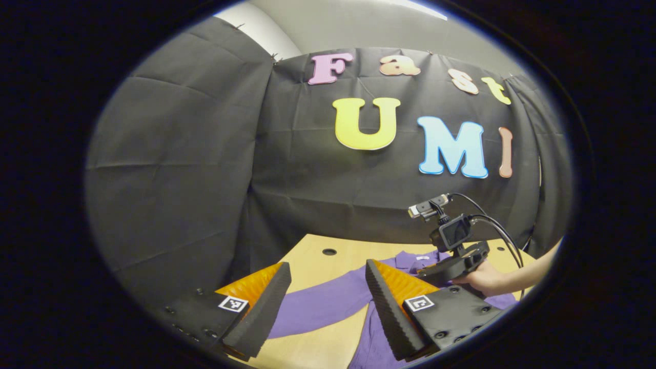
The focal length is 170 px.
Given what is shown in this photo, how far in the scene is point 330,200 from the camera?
828 millimetres

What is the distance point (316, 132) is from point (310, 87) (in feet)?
1.349

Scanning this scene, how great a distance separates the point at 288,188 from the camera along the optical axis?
2.988ft

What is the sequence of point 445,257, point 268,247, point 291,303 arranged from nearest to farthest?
point 291,303 → point 445,257 → point 268,247

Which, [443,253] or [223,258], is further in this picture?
[223,258]

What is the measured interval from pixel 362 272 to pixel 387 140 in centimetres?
66.5

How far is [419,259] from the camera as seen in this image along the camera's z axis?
503mm

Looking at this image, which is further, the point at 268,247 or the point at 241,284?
the point at 268,247

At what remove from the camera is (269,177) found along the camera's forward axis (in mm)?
958

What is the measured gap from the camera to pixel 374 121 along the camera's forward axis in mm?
769

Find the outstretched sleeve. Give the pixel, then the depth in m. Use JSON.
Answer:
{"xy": [323, 305], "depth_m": 0.299}

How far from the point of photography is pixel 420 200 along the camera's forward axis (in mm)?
686

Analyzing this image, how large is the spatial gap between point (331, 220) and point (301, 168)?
36.0 centimetres

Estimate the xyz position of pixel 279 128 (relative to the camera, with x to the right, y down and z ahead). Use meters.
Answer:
(-0.316, -0.431, 0.951)

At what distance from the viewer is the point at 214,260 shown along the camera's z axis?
65.8 cm

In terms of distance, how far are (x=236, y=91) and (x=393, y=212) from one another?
4.121ft

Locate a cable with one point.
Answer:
(504, 236)

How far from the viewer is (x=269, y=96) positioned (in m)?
0.996

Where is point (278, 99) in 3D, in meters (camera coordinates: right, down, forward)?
(-0.355, -0.711, 0.970)
